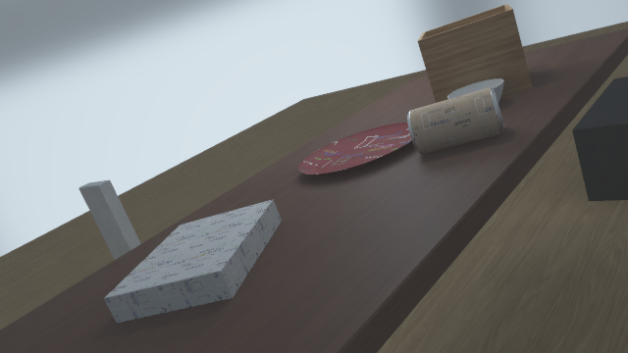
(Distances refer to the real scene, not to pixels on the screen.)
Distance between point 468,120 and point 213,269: 39 centimeters
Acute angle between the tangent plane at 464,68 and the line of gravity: 0°
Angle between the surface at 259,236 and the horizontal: 90°
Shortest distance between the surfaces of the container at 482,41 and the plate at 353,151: 8 centimeters
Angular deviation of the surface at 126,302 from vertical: 0°
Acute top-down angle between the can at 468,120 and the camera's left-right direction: 17°
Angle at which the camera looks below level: 15°
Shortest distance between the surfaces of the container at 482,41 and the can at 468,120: 18 centimeters
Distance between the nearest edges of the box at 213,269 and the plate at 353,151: 12 centimeters
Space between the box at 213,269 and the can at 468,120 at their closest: 21 centimeters
